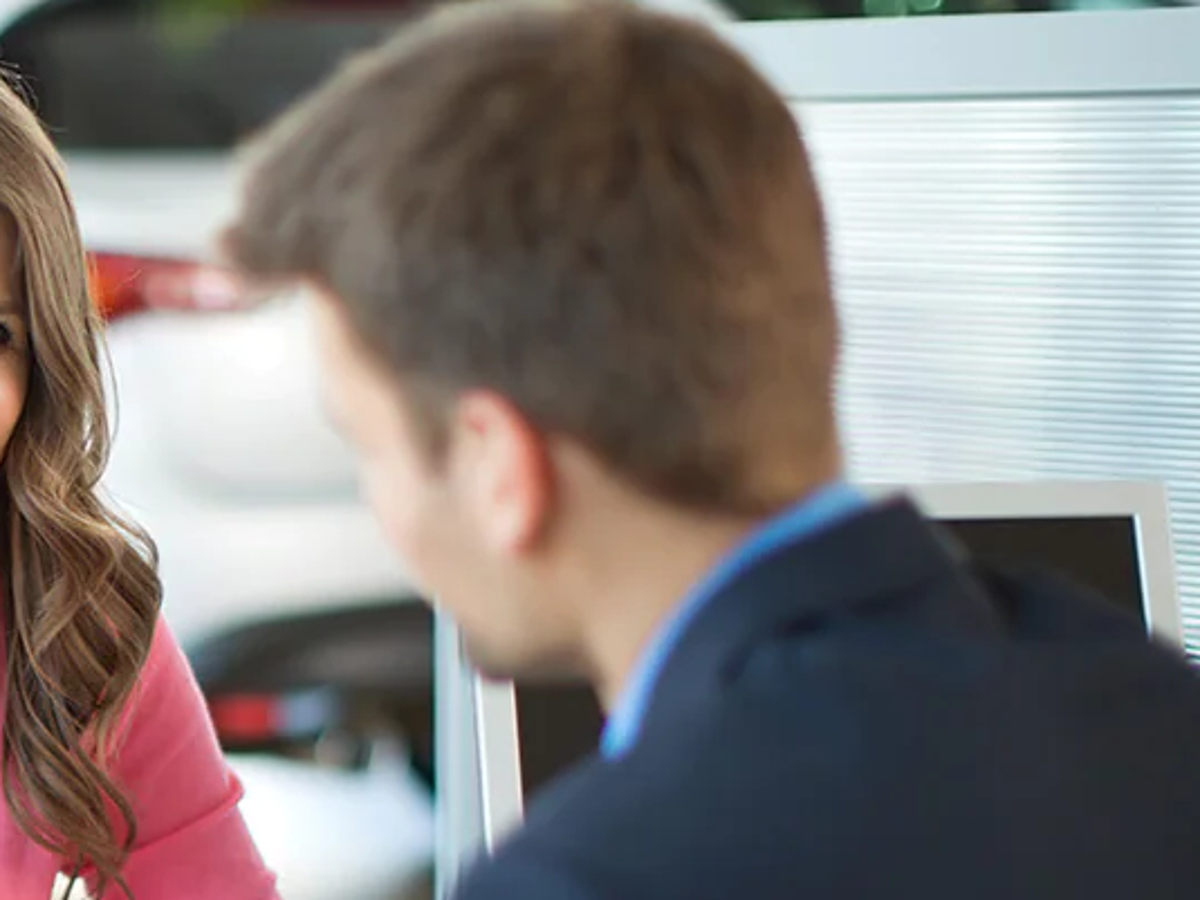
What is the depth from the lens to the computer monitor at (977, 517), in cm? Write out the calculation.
Edge pixels: (434, 748), (1174, 543)
Physical span across the line of sight ≈ 43.1 cm
Span in the image = sqrt((1174 - 434)^2 + (748 - 543)^2) = 768 px
Focal length ≈ 8300 px
Depth = focal length * physical span / span in the image = 8300 * 43.1 / 768 = 465.8 cm
